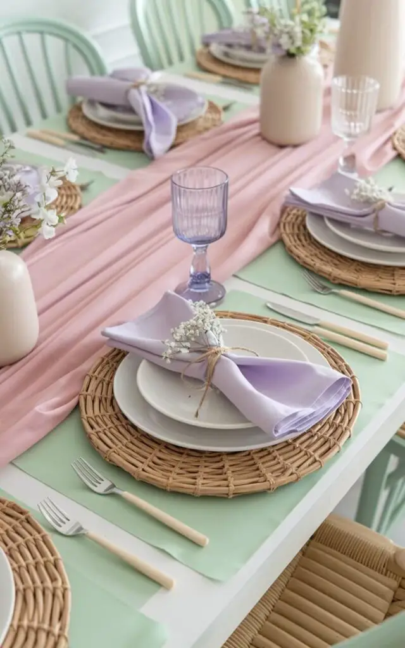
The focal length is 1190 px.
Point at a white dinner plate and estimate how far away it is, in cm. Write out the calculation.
Location: (189, 432)
Endpoints: (129, 419), (327, 366)
Apparent span = √((327 − 129)² + (419 − 366)²) = 205 px
True span ≈ 24.9 cm
Distance = focal length × true span ÷ apparent span = 1190 × 24.9 ÷ 205 = 144.5 cm
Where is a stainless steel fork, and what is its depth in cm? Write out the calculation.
Location: (80, 529)
Endpoints: (38, 505), (173, 585)
Apparent span = √((173 − 38)² + (585 − 505)²) = 157 px
True span ≈ 17.6 cm
Distance = focal length × true span ÷ apparent span = 1190 × 17.6 ÷ 157 = 133.4 cm
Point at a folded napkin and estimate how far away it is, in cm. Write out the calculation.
Location: (240, 375)
Endpoints: (106, 328), (333, 410)
Apparent span = √((333 − 106)² + (410 − 328)²) = 241 px
True span ≈ 29.9 cm
Distance = focal length × true span ÷ apparent span = 1190 × 29.9 ÷ 241 = 147.6 cm
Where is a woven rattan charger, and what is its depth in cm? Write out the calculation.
Location: (211, 464)
Endpoints: (88, 436), (347, 438)
Apparent span = √((347 − 88)² + (438 − 436)²) = 259 px
True span ≈ 30.7 cm
Distance = focal length × true span ÷ apparent span = 1190 × 30.7 ÷ 259 = 141.1 cm
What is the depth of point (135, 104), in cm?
215.4
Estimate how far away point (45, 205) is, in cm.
147.5
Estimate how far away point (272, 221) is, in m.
1.888
